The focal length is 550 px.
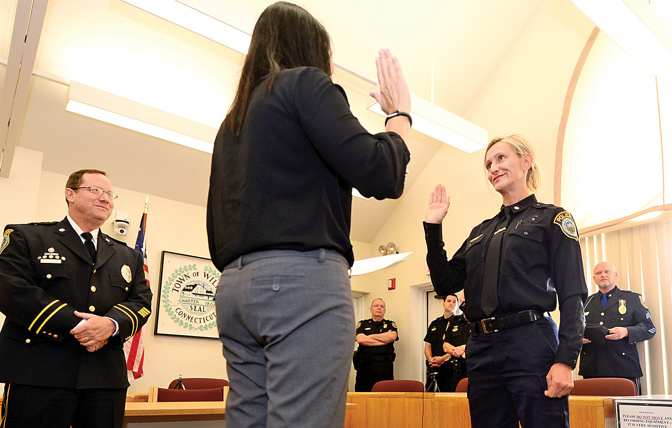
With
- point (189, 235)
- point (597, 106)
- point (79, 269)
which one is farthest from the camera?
point (189, 235)

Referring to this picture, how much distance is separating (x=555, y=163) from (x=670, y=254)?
1.45m

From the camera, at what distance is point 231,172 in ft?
3.39

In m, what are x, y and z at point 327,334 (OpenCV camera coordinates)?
(-0.01, 0.19, 0.88)

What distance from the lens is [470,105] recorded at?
696 centimetres

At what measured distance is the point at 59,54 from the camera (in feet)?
16.1

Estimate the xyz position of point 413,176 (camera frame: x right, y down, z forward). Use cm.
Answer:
(106, -51, 752)

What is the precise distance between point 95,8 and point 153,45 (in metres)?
0.58

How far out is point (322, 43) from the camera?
116 centimetres

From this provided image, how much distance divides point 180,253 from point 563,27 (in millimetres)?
5025

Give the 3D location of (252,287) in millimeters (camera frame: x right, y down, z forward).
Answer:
(-138, 121, 902)

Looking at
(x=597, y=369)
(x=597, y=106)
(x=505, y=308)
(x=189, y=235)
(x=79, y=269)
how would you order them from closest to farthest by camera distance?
(x=505, y=308), (x=79, y=269), (x=597, y=369), (x=597, y=106), (x=189, y=235)

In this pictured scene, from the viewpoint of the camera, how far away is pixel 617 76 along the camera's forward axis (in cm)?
542

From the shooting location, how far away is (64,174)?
583cm

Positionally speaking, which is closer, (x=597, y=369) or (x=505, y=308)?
(x=505, y=308)

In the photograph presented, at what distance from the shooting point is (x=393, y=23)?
230 inches

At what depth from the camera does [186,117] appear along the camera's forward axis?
5.63m

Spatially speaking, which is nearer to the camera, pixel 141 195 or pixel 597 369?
pixel 597 369

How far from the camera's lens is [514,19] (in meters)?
6.33

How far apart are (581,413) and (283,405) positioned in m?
1.82

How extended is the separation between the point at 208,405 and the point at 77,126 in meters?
3.79

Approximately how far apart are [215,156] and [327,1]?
4821 mm

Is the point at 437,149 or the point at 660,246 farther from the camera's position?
the point at 437,149
